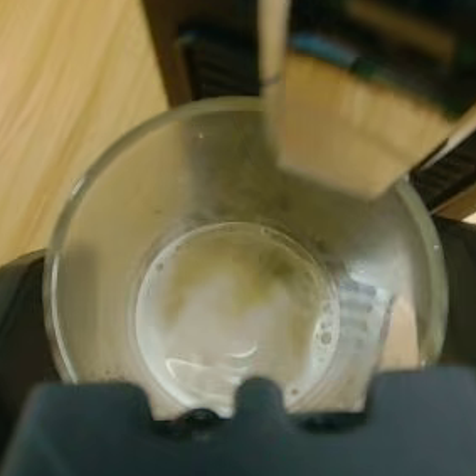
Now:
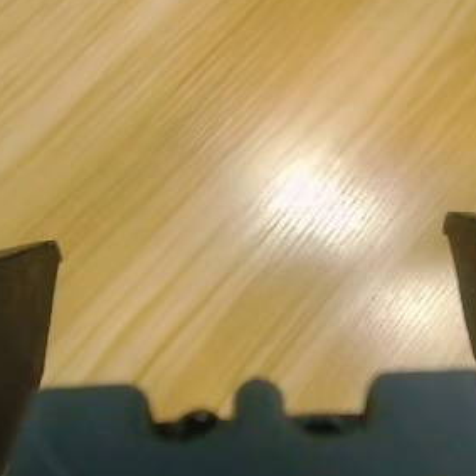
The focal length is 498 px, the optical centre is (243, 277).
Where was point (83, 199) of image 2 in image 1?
out of view
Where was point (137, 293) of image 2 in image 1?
out of view
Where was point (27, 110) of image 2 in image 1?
out of view
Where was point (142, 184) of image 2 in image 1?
out of view
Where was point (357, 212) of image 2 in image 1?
out of view
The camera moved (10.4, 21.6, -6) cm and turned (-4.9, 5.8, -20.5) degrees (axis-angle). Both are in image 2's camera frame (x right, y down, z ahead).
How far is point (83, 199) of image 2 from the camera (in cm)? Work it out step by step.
Same point in image 1: out of view, so can't triangulate
Estimated depth ≈ 25.4 cm
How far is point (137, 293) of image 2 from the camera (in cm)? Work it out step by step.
Same point in image 1: out of view, so can't triangulate
Estimated depth ≈ 25.6 cm
